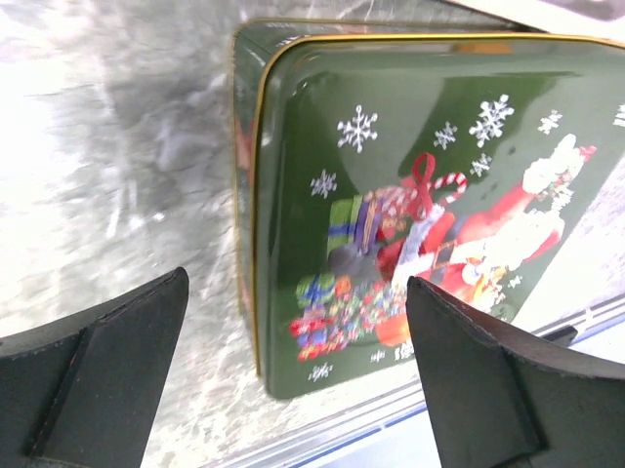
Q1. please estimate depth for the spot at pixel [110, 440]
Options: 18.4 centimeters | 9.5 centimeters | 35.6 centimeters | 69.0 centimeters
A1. 9.5 centimeters

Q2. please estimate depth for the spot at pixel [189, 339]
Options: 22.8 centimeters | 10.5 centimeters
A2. 22.8 centimeters

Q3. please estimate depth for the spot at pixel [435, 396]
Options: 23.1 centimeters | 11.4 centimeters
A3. 11.4 centimeters

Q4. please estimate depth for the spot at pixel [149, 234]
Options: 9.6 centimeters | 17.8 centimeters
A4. 17.8 centimeters

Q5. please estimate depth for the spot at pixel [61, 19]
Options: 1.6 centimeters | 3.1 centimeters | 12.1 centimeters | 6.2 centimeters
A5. 12.1 centimeters

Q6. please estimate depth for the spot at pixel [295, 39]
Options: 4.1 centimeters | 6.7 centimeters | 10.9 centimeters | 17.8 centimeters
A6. 10.9 centimeters

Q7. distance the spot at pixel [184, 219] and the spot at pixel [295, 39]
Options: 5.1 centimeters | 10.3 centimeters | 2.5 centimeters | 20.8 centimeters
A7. 10.3 centimeters

